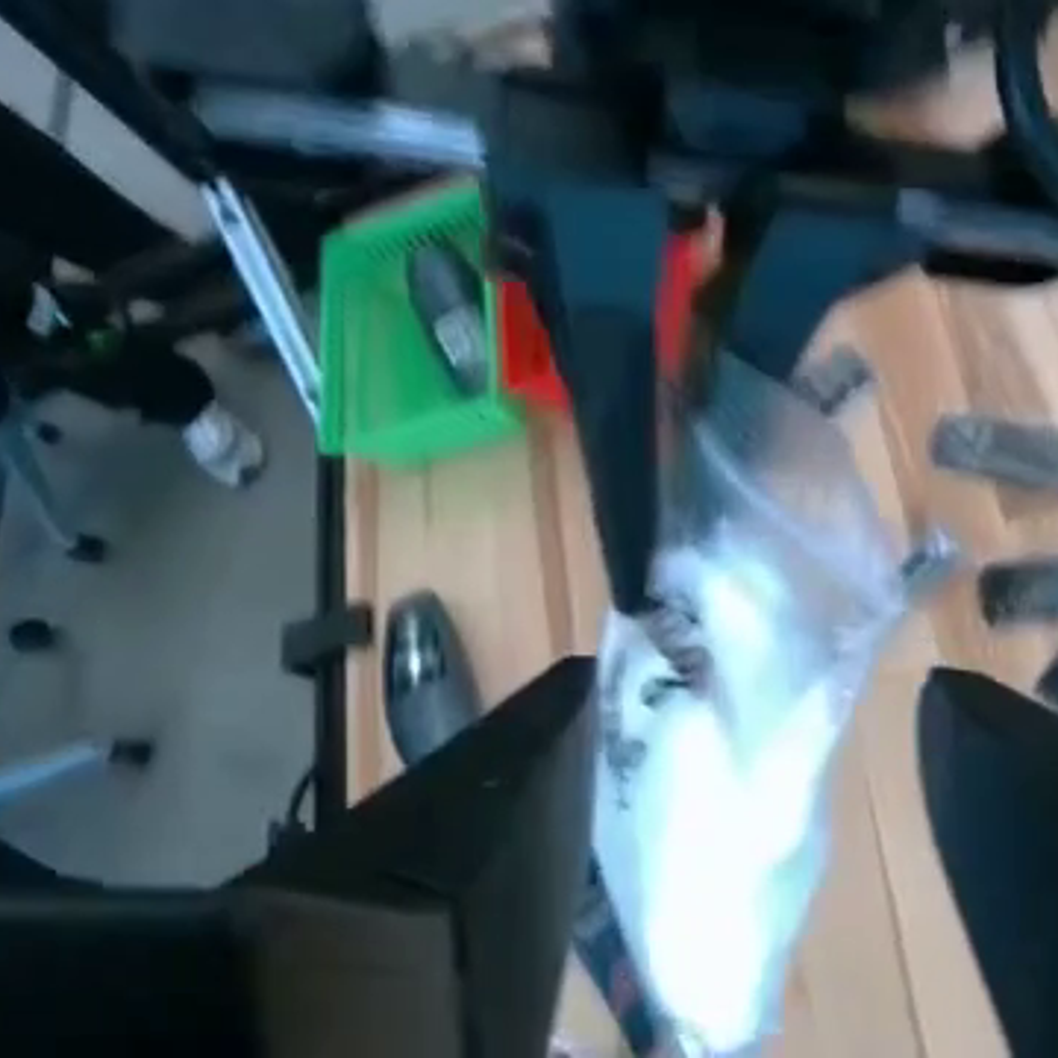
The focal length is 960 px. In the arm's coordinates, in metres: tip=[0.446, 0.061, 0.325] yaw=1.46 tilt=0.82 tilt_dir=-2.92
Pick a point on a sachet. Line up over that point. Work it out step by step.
Sachet: pixel (739, 689)
Going straight down, the gripper lands at: (821, 750)
Offset right in the picture ≈ -0.012 m
Offset up in the picture ≈ 0.010 m
Picture right, in the arm's axes = (cos(yaw), sin(yaw)) = (cos(1.46), sin(1.46)) = (0.111, 0.994)
Picture up, in the arm's axes = (-sin(yaw), cos(yaw)) = (-0.994, 0.111)
Move = offset right * picture right + offset up * picture up = -0.012 * (0.111, 0.994) + 0.010 * (-0.994, 0.111) = (-0.011, -0.011) m
Goal = tip + move = (0.446, 0.061) + (-0.011, -0.011) = (0.435, 0.050) m
Length of the move = sqrt((-0.011)^2 + (-0.011)^2) = 0.016 m
Lined up before the move (within 0.02 m)? 0.016 < 0.02, so yes
